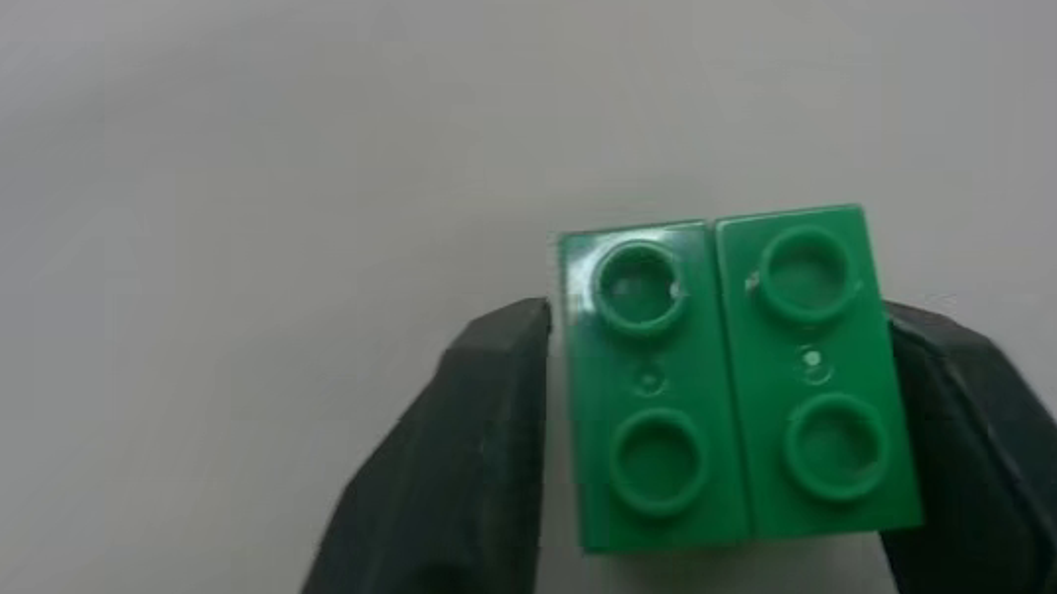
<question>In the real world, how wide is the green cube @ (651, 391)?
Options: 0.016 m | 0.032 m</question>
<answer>0.016 m</answer>
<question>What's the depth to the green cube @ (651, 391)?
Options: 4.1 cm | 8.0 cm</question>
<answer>8.0 cm</answer>
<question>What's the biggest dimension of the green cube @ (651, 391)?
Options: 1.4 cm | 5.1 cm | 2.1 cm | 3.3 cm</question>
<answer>3.3 cm</answer>
